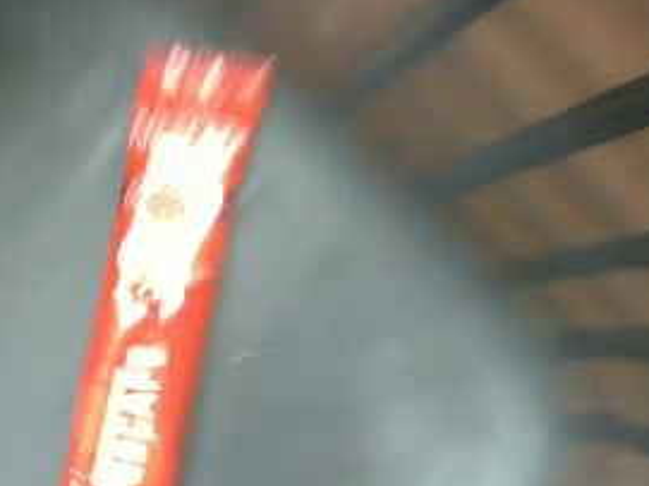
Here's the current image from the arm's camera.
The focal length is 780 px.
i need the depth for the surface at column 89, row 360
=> 22.2 centimetres.
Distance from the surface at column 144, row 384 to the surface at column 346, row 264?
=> I get 7.2 centimetres.
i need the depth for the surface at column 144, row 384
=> 22.7 centimetres, roughly.
